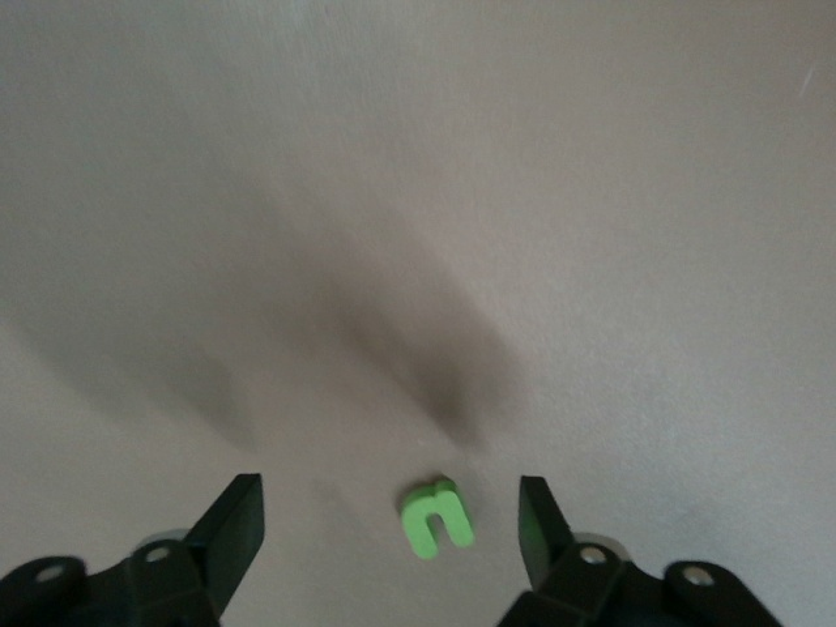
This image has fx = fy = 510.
The small green foam letter lies to the gripper's right.
For the fingertips to be even with the small green foam letter, the arm must advance 1.4cm.
